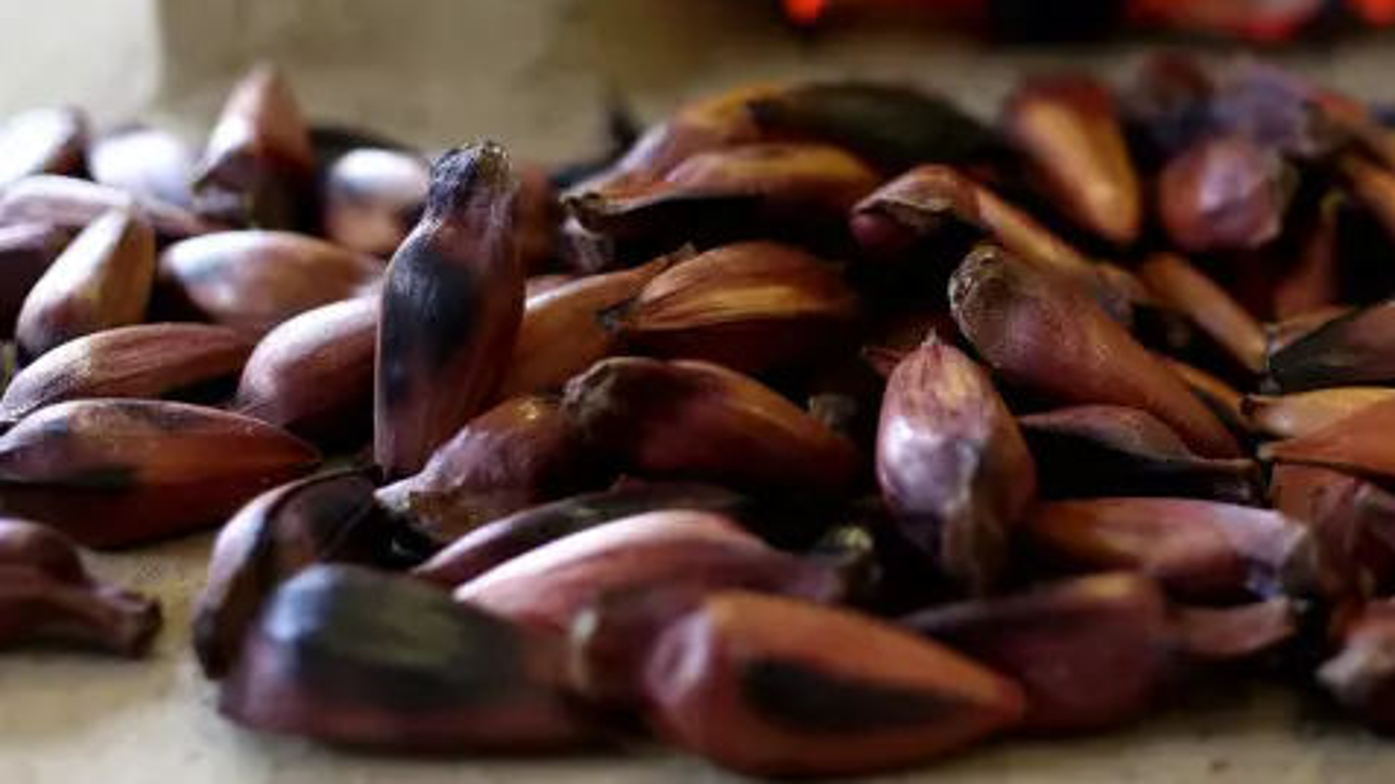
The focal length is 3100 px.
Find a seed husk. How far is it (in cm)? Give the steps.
Location: (639, 566)
Edge pixels: (454, 592), (834, 568)
Size in the image = √((834 - 454)² + (592 - 568)²) = 381 px
Physical size ≈ 4.7 cm
Distance from the camera = focal length · physical size / size in the image = 3100 · 4.7 / 381 = 38.2 cm
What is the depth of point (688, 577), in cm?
38.1
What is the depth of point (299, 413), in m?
0.446
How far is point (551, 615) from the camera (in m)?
0.379
